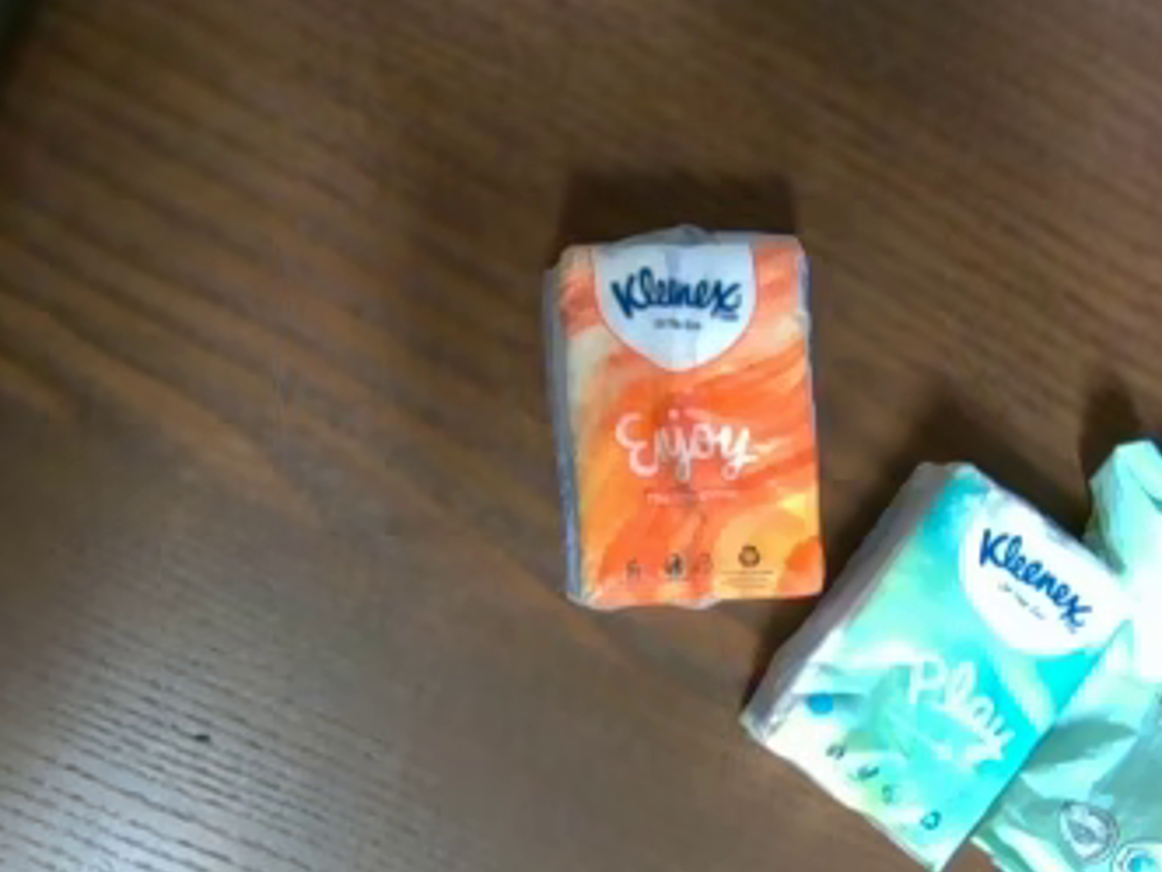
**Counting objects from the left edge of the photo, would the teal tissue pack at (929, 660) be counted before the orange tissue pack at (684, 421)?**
no

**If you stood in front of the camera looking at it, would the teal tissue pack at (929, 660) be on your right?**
no

